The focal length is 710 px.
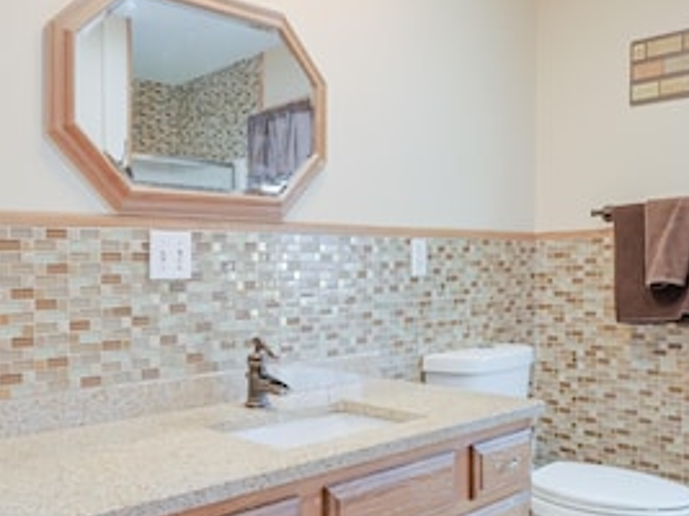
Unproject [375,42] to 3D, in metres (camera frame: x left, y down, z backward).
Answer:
(-0.09, -0.71, -2.34)

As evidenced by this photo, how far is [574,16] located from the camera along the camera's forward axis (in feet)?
9.78

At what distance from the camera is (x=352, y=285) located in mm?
2214

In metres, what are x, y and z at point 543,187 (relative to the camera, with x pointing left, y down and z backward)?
(-0.82, -0.30, -3.05)

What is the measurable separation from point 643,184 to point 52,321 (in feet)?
7.25

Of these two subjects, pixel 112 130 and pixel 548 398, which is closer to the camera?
pixel 112 130

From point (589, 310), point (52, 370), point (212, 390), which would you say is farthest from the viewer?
point (589, 310)

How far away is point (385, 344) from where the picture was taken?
7.62 ft

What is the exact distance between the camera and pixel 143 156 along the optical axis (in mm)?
1670

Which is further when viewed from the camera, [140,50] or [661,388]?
[661,388]

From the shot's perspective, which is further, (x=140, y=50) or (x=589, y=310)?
(x=589, y=310)

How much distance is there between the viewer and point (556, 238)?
3.00 meters

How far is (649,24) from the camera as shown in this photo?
277 centimetres

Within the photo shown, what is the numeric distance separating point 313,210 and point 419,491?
2.91ft

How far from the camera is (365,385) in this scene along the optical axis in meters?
2.09

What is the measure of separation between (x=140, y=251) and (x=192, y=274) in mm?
157

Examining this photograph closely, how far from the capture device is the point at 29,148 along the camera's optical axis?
1505 mm

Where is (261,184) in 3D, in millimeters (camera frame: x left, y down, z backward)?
(237, -204, -1941)

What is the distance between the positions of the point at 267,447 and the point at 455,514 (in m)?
0.53

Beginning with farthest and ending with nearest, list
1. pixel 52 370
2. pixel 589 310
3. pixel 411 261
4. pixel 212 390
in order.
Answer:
pixel 589 310
pixel 411 261
pixel 212 390
pixel 52 370

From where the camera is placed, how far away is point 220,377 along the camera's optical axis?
72.4 inches

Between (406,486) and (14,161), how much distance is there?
1108 millimetres

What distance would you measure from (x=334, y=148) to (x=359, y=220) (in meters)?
0.25
